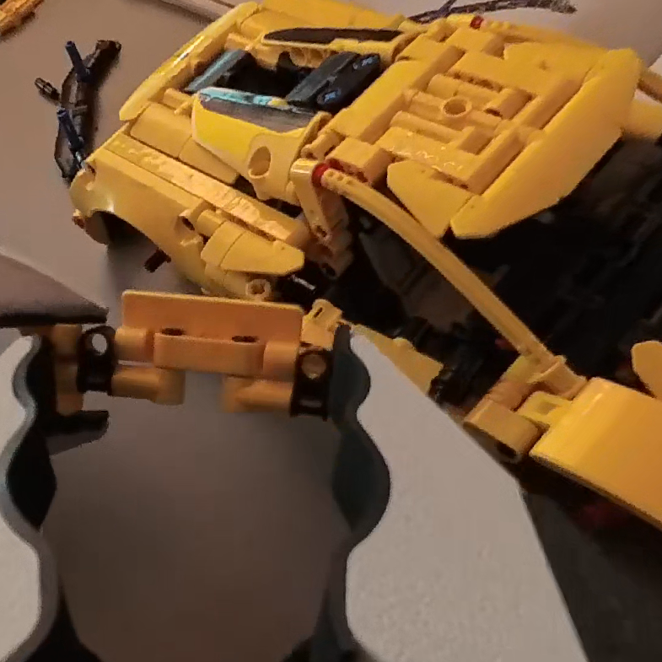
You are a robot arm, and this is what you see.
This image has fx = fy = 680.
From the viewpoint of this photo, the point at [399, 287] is 0.21 metres away.
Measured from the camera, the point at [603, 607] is 0.08 metres away.
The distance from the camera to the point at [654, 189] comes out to 0.20 metres.
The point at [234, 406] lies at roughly 0.14 metres from the camera.
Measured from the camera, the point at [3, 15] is 0.36 metres away.
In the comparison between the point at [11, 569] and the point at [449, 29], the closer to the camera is the point at [11, 569].
